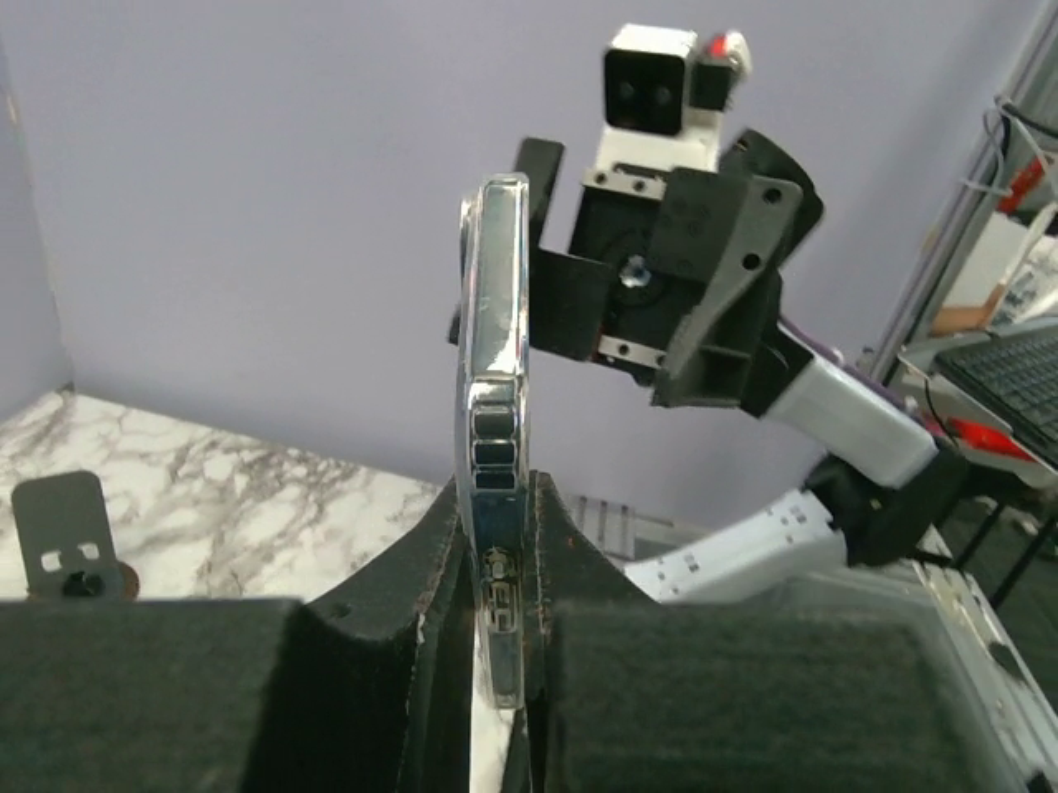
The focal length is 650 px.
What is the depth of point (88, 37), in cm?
69.5
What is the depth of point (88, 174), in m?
0.774
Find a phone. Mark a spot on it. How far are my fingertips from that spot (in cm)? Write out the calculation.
Where the fingertips would meet: at (505, 486), depth: about 14.9 cm
Phone: at (493, 215), depth: about 11.8 cm
Forward = object depth - fingertip depth = 11.8 - 14.9 = -3.1 cm
Right of the fingertips: about -0.1 cm
Down from the fingertips: about -5.3 cm
Distance = sqrt(forward^2 + right^2 + down^2) = sqrt((-3.1)^2 + (-0.1)^2 + (-5.3)^2) = 6.1 cm
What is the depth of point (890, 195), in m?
0.651
